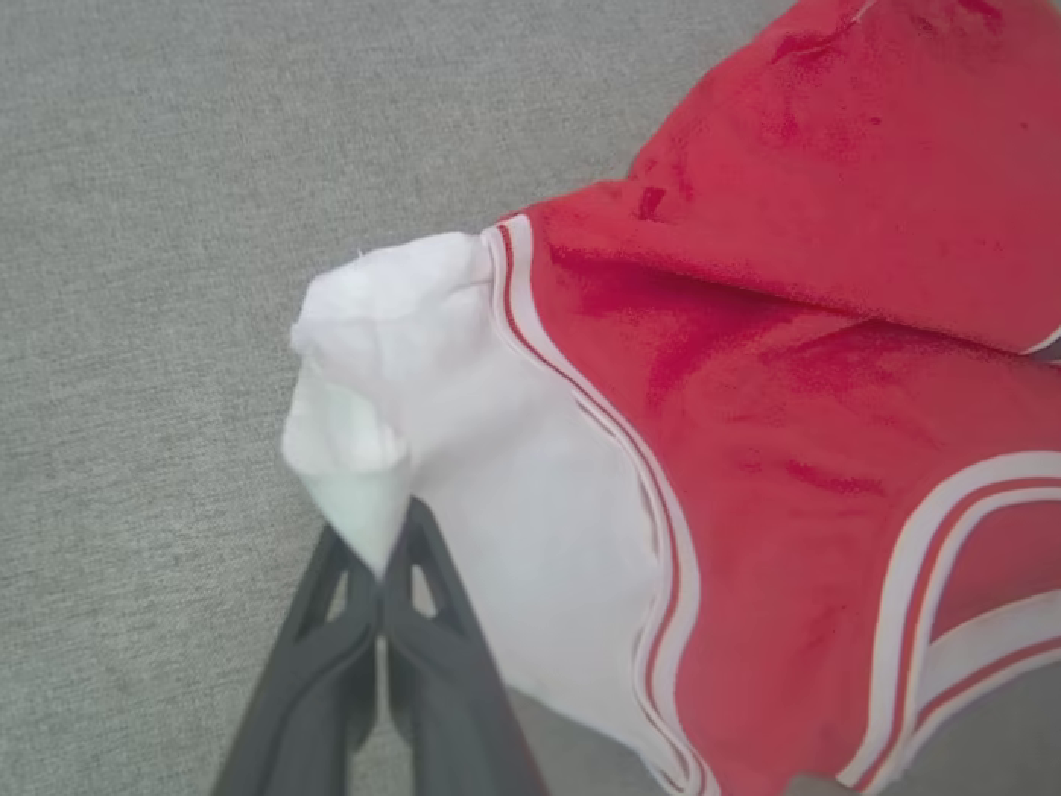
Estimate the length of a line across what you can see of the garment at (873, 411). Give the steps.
Physical span ≈ 21.5 cm
Edge pixels: (684, 103), (1032, 668)
Apparent span = √((1032 - 684)² + (668 - 103)²) = 664 px
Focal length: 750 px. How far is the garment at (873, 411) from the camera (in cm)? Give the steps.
Depth = focal length × physical span / apparent span = 750 × 21.5 / 664 = 24.3 cm
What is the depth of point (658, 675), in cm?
18.4
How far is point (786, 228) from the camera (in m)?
0.233
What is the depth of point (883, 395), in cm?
22.4
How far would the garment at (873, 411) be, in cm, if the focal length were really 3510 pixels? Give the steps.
Depth = focal length × physical span / apparent span = 3510 × 21.5 / 664 = 113.7 cm
